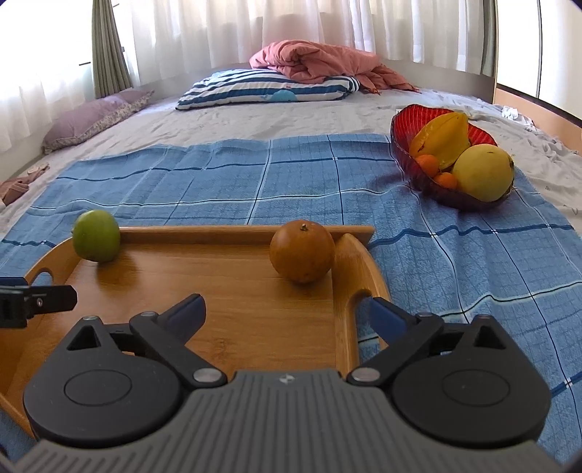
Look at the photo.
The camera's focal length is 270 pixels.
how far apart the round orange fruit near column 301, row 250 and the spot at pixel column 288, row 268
1.8 centimetres
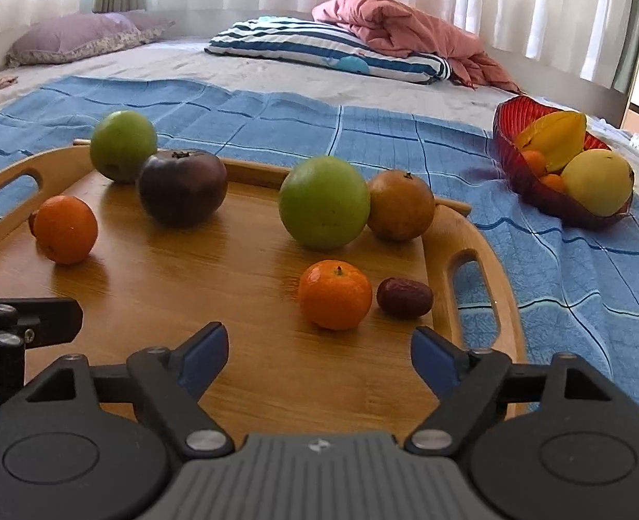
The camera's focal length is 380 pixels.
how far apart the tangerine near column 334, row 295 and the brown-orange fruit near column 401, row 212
9.5 centimetres
